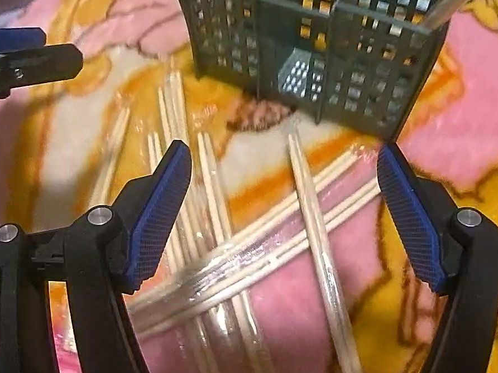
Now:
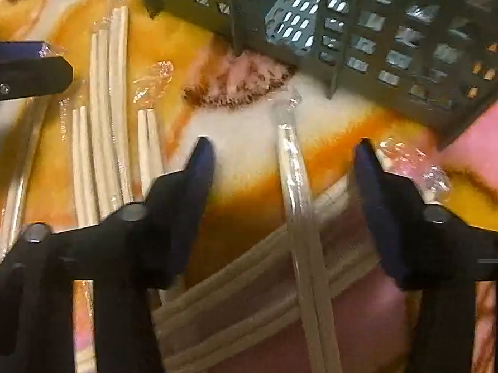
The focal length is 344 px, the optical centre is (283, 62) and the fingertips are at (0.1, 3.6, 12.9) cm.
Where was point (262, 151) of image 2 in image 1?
[279, 154]
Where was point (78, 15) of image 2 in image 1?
[142, 77]
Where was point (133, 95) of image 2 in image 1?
[192, 125]
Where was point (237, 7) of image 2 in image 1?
[262, 71]
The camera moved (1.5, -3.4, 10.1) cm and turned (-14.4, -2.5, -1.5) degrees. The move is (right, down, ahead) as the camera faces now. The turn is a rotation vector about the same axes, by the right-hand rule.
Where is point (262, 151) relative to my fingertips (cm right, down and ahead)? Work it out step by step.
In image 1: (279, 154)
Lens distortion: small
Corrected for the turn = (279, 154) rotated by (14.4, 2.5, 1.5) degrees = (293, 66)
Parallax in y = 66 - 151 = -85 px
Pixels from centre = 66 - 62 = 4 px
Depth = (focal length * move down - pixels from centre * move ahead) / parallax = (344 * (-3.4) - 4 * 10.1) / (-85) = (-1169.6 - 40.4) / (-85) = -1210 / (-85) = 14.2 cm
Right of the camera = (x - centre x) * depth / focal length = (262 - 283) * 14.2 / 344 = -0.9 cm
Down from the camera = (y - centre y) * depth / focal length = (151 - 62) * 14.2 / 344 = 3.7 cm
From the fingertips = (right, down, depth) - fingertips = (-0.9, 3.7, 14.2) - (0.1, 3.6, 12.9) = (-1.0, 0.1, 1.3) cm
If I closed now, would that point be between the fingertips? maybe
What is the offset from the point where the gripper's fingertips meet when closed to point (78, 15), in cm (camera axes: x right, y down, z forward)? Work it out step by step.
In image 1: (142, 77)
Lens distortion: too large to triangulate
Depth by eye: about 18.3 cm
Right of the camera: about -12.6 cm
Down from the camera: about -2.9 cm
From the fingertips = (right, down, depth) - fingertips = (-12.6, -2.9, 18.3) - (0.1, 3.6, 12.9) = (-12.7, -6.5, 5.4) cm
If I closed now, would that point be between the fingertips? no
